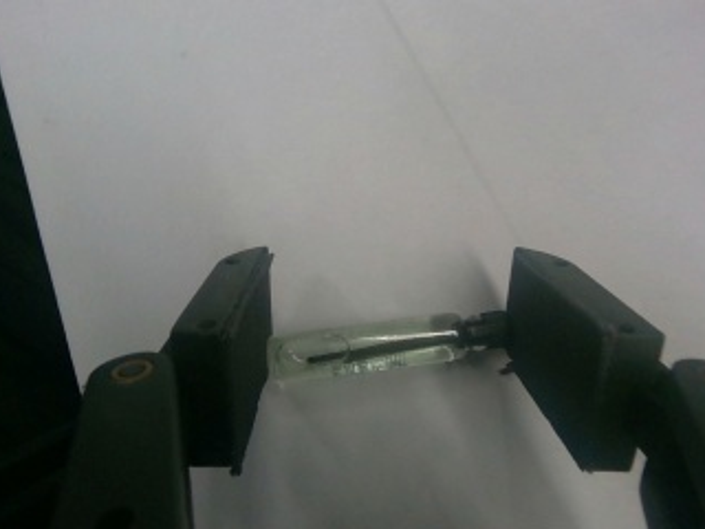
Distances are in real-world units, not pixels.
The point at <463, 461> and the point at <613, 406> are 4.5 centimeters apart.
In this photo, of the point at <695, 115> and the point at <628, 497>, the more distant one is the point at <695, 115>.
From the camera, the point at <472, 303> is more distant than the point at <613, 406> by 4.6 centimeters.
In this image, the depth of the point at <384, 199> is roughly 12.2 centimeters.
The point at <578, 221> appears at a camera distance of 12.0 centimeters.
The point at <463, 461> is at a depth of 10.4 centimeters.
